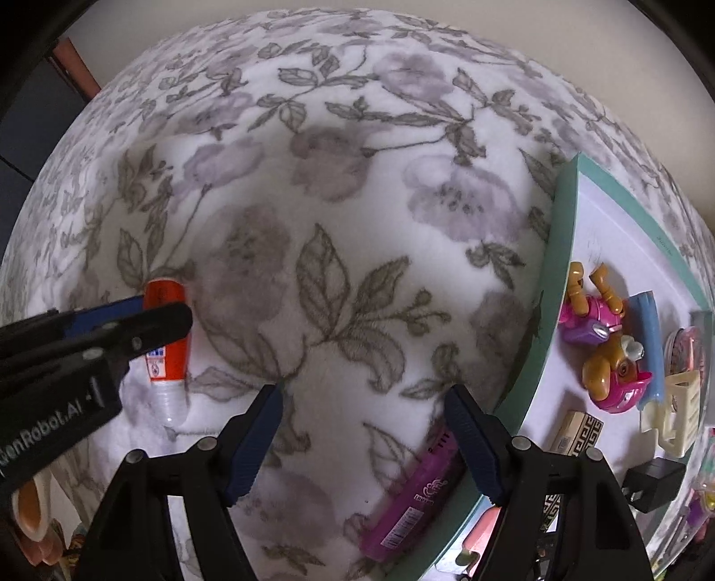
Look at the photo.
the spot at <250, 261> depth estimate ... 5.3 in
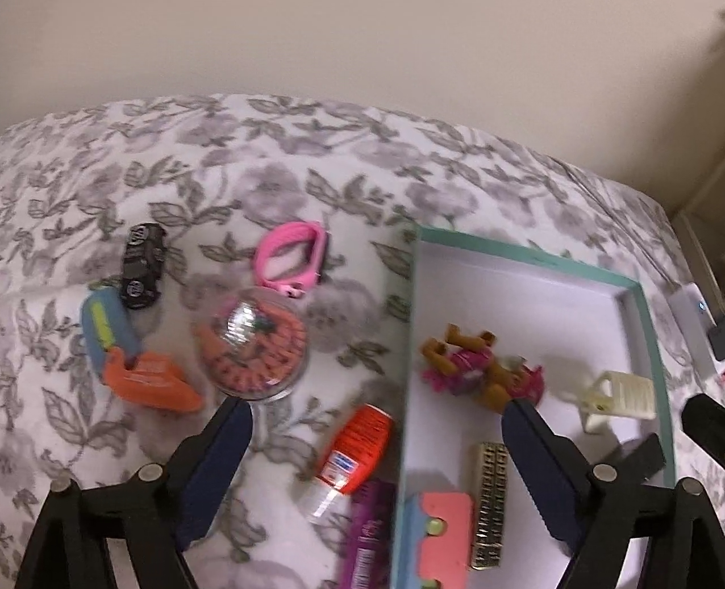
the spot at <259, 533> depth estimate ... 6.4 in
